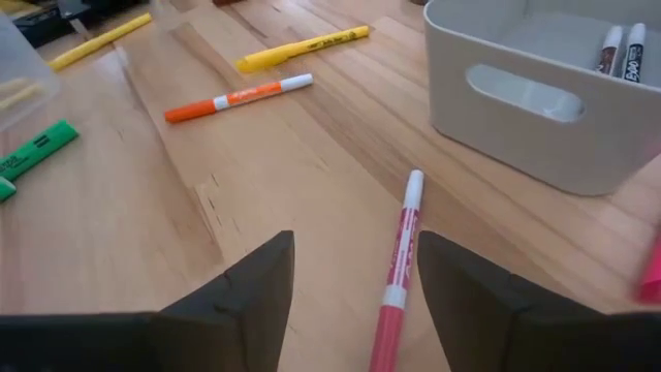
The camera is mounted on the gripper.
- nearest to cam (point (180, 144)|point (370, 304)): point (370, 304)
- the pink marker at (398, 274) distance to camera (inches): 7
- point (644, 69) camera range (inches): 9
